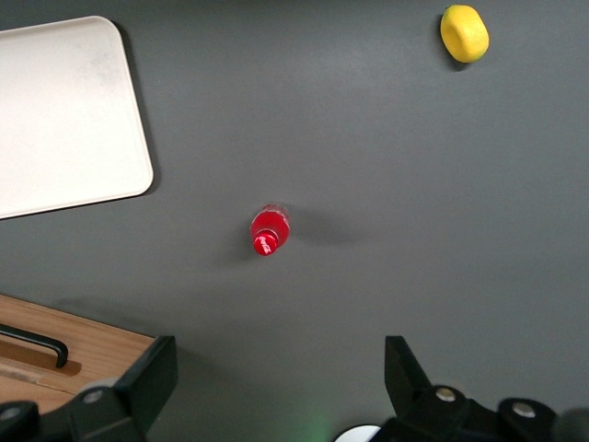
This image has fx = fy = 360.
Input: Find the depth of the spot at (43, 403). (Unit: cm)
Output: It's roughly 42.7 cm from the lens.
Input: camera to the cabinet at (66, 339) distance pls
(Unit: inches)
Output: It's about 21.7 in away.
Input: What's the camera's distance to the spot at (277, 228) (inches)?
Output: Estimated at 17.6 in.
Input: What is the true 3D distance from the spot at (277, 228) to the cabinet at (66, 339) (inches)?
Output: approx 15.5 in
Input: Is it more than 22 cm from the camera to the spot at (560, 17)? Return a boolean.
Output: True
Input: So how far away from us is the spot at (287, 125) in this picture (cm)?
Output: 56.5 cm.
